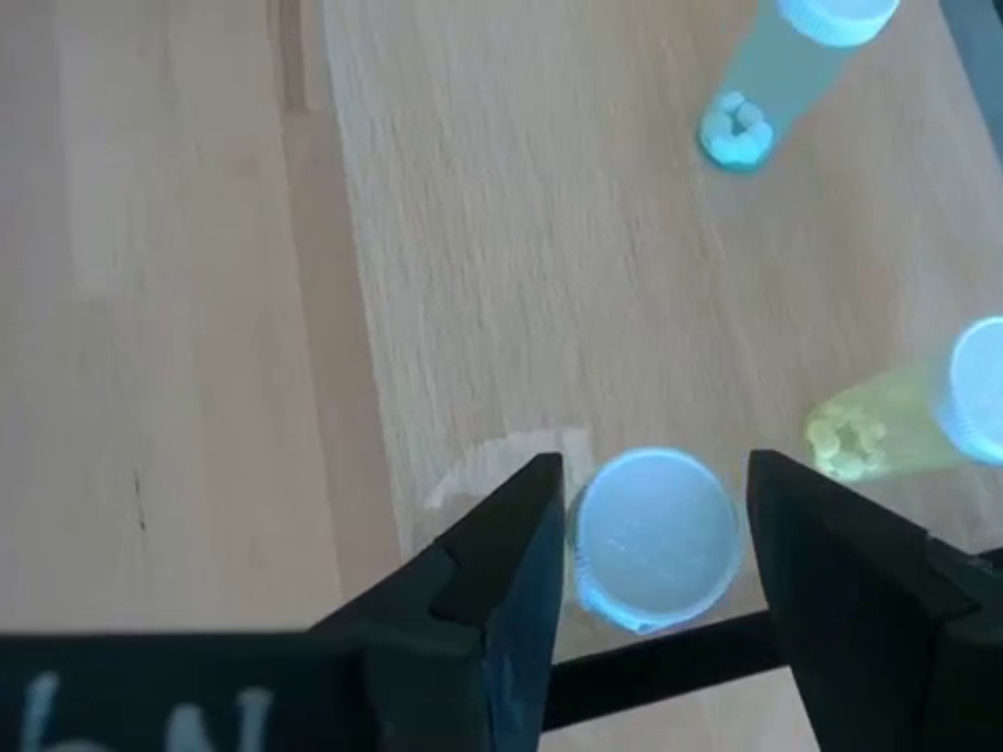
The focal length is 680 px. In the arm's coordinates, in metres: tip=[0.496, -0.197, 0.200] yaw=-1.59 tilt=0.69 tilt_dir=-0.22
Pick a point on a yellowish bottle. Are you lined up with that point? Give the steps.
Yellowish bottle: pixel (652, 535)
Where the gripper would land if lowered straight down: (655, 485)
Gap right in the image ≈ -0.002 m
Gap up in the image ≈ -0.008 m
Image right, in the arm's axes = (cos(yaw), sin(yaw)) = (cos(-1.59), sin(-1.59)) = (-0.019, -1.000)
Image up, in the arm's axes = (-sin(yaw), cos(yaw)) = (1.000, -0.019)
Move = gap right × image right + gap up × image up = -0.002 × (-0.019, -1.000) + (-0.008) × (1.000, -0.019) = (-0.008, 0.002) m
Goal = tip + move = (0.496, -0.197) + (-0.008, 0.002) = (0.488, -0.195) m
Length of the move = √((-0.008)² + 0.002²) = 0.008 m
Lined up (within 0.02 m)? 0.008 < 0.02, so yes
